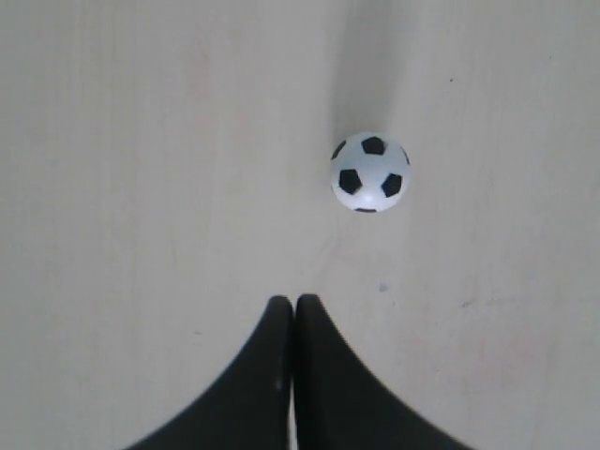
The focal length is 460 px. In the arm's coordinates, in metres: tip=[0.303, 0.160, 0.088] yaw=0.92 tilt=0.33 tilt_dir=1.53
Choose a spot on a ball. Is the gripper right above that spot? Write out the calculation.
Ball: pixel (369, 163)
Going straight down, the gripper lands at: (236, 238)
Error right in the image ≈ 0.049 m
Error up in the image ≈ 0.038 m
Image right, in the arm's axes = (cos(yaw), sin(yaw)) = (cos(0.92), sin(0.92)) = (0.606, 0.796)
Image up, in the arm's axes = (-sin(yaw), cos(yaw)) = (-0.796, 0.606)
Move = error right × image right + error up × image up = 0.049 × (0.606, 0.796) + 0.038 × (-0.796, 0.606) = (-0.001, 0.062) m
Target = tip + move = (0.303, 0.160) + (-0.001, 0.062) = (0.302, 0.222) m
Length of the move = √((-0.001)² + 0.062²) = 0.062 m
Lined up (within 0.02 m)? 0.062 ≥ 0.02, so no
